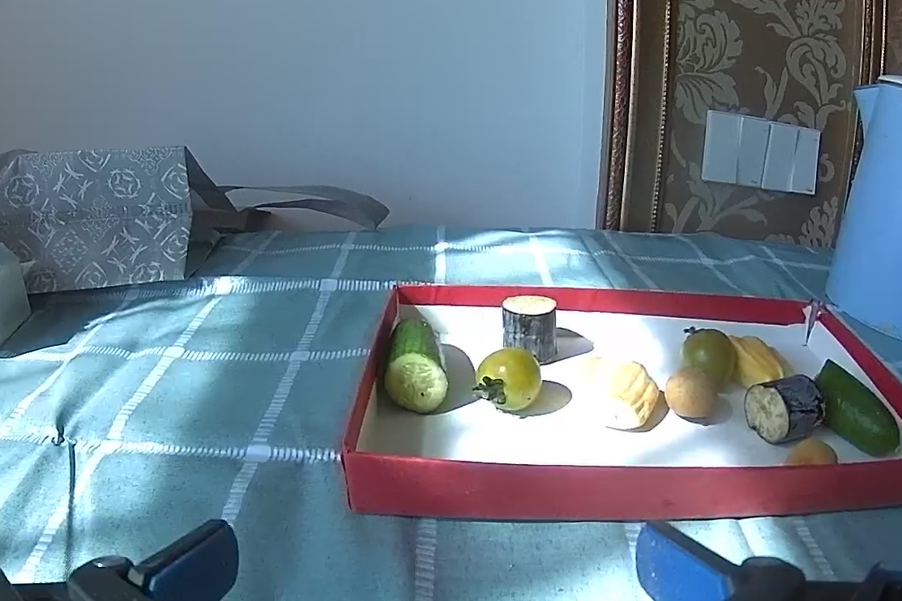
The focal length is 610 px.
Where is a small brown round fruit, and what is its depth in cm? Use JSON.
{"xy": [697, 393], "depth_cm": 30.9}
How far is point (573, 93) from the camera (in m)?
0.663
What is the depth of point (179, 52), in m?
0.653
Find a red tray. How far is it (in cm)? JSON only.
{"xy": [620, 484], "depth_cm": 24.2}
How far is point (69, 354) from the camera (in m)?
0.392
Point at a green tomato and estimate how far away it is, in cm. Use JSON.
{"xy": [510, 379], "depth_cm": 31.0}
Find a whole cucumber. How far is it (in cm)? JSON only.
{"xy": [859, 409], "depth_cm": 28.2}
